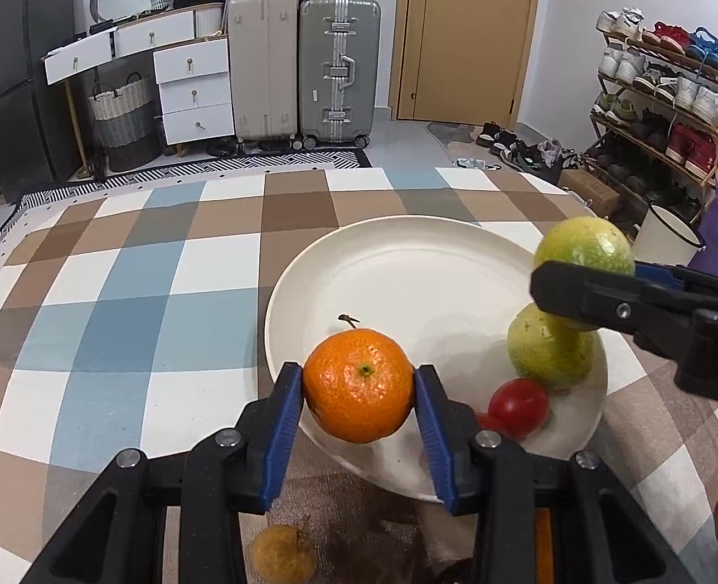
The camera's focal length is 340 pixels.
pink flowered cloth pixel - Not in view
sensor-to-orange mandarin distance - 10.7 cm
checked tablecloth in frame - 1
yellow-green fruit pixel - 549,350
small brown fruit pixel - 285,553
